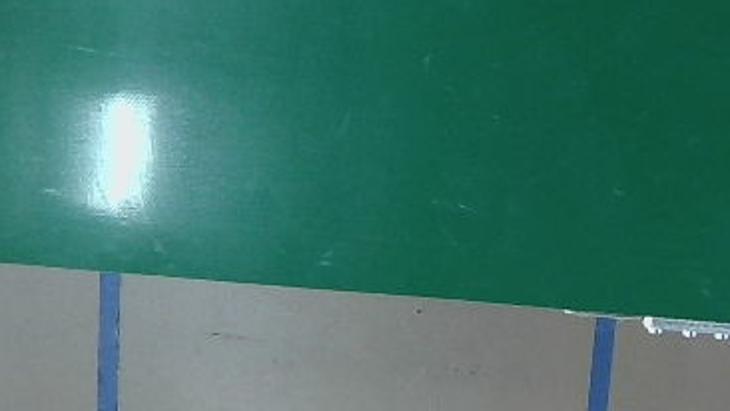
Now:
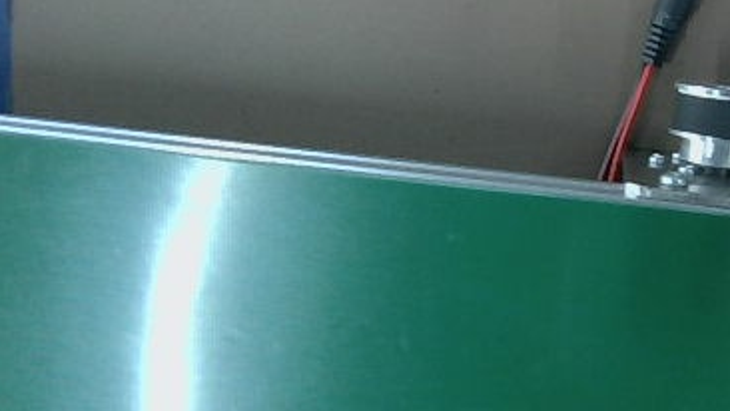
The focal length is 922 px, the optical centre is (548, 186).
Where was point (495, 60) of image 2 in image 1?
out of view
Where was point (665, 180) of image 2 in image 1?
out of view
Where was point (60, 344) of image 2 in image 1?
[192, 52]
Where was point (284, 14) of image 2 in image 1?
out of view
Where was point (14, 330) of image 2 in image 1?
[161, 44]
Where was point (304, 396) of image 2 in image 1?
[353, 80]
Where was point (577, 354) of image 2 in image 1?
[527, 43]
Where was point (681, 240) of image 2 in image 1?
out of view
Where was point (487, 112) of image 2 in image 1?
out of view
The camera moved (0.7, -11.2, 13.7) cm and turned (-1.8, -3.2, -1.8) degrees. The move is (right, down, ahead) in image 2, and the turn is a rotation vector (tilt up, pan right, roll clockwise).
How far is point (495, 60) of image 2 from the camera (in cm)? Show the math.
Same point in image 1: out of view, so can't triangulate
Depth by eye ~ 28.8 cm
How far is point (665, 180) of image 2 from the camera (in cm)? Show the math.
Same point in image 1: out of view, so can't triangulate
Depth by eye ~ 23.2 cm
